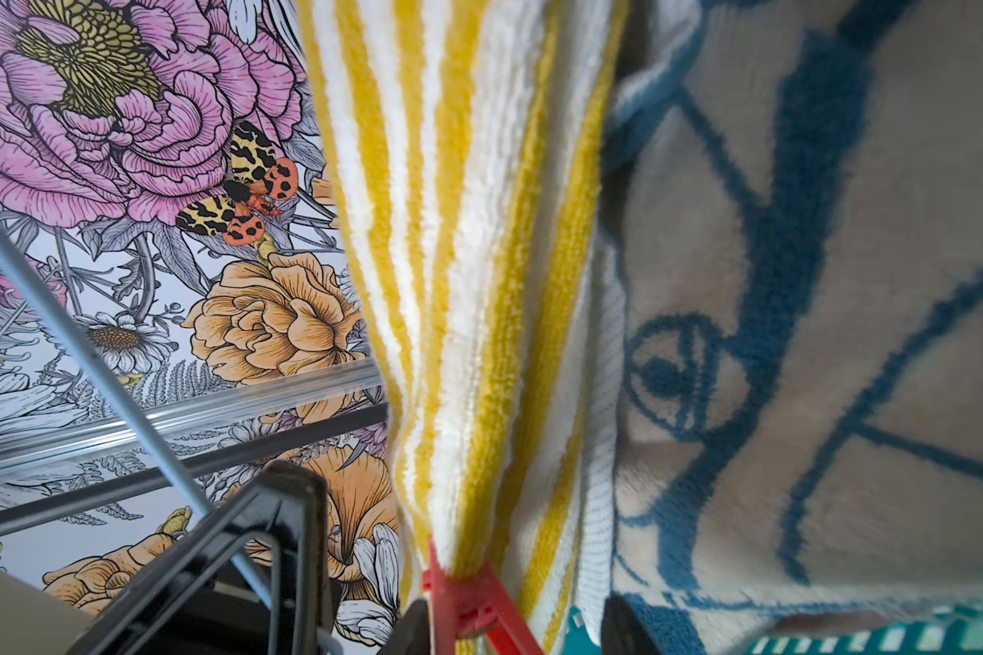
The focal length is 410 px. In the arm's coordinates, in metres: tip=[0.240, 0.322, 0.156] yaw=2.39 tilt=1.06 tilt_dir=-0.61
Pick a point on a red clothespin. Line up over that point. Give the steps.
Red clothespin: pixel (479, 599)
Spot straight below the gripper: (517, 615)
Offset right in the image: about -0.006 m
Offset up in the image: about 0.002 m
Image right, in the arm's axes = (cos(yaw), sin(yaw)) = (cos(2.39), sin(2.39)) = (-0.731, 0.683)
Image up, in the arm's axes = (-sin(yaw), cos(yaw)) = (-0.683, -0.731)
Move = offset right * image right + offset up * image up = -0.006 * (-0.731, 0.683) + 0.002 * (-0.683, -0.731) = (0.003, -0.006) m
Target = tip + move = (0.240, 0.322) + (0.003, -0.006) = (0.243, 0.316) m
Distance to move = sqrt(0.003^2 + (-0.006)^2) = 0.007 m
Already lined up (within 0.02 m)? 0.007 < 0.02, so yes
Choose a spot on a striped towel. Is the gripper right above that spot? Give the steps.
Striped towel: pixel (479, 248)
Spot straight below the gripper: (517, 615)
Offset right in the image: about -0.025 m
Offset up in the image: about 0.071 m
Image right, in the arm's axes = (cos(yaw), sin(yaw)) = (cos(2.39), sin(2.39)) = (-0.731, 0.683)
Image up, in the arm's axes = (-sin(yaw), cos(yaw)) = (-0.683, -0.731)
Move = offset right * image right + offset up * image up = -0.025 * (-0.731, 0.683) + 0.071 * (-0.683, -0.731) = (-0.030, -0.069) m
Target = tip + move = (0.240, 0.322) + (-0.030, -0.069) = (0.210, 0.253) m
Distance to move = sqrt((-0.030)^2 + (-0.069)^2) = 0.075 m
Lined up (within 0.02 m)? 0.075 >= 0.02, so no
